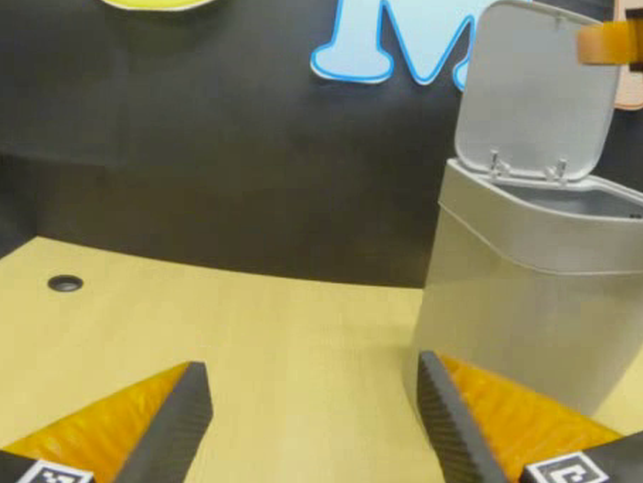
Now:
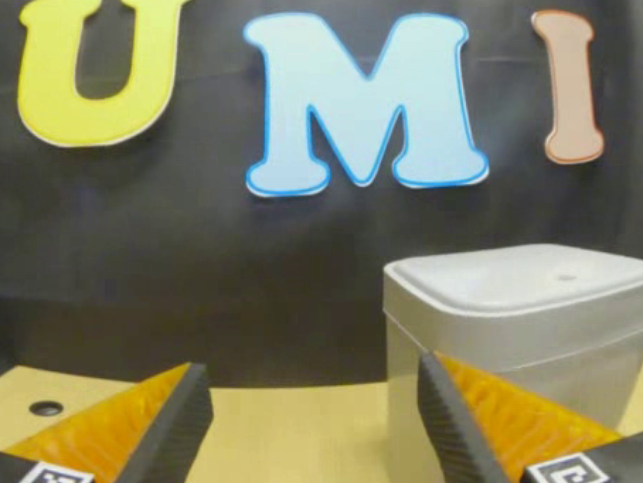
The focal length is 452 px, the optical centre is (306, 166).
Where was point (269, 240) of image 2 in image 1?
[325, 122]
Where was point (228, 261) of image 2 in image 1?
[277, 142]
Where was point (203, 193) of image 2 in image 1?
[264, 68]
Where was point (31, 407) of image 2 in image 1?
[49, 281]
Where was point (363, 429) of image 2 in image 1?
[390, 330]
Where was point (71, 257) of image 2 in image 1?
[116, 124]
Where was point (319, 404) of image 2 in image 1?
[339, 296]
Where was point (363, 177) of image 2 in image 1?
[424, 76]
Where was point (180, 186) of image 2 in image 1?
[241, 62]
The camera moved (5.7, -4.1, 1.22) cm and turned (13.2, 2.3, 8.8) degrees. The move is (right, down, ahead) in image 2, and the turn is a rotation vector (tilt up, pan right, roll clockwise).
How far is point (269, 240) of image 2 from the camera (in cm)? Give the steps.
Match in image 1: (325, 122)
Lens distortion: too large to triangulate
Depth by eye ≈ 73.2 cm
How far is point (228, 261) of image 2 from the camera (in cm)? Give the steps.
Match in image 1: (277, 142)
Lens distortion: too large to triangulate
Depth by eye ≈ 72.4 cm
